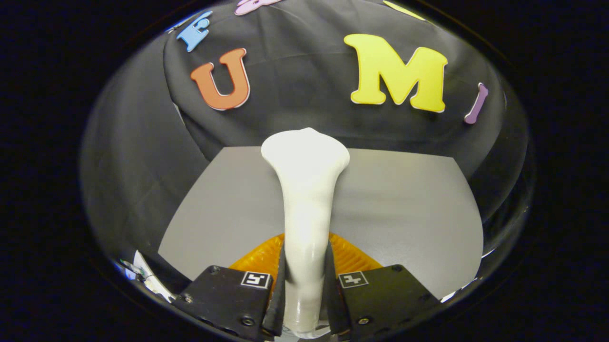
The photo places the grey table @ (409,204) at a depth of 180 millimetres.
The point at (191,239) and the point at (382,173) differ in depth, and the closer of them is the point at (191,239).
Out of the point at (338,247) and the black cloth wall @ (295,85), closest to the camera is the point at (338,247).
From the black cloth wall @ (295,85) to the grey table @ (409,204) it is 490 millimetres.
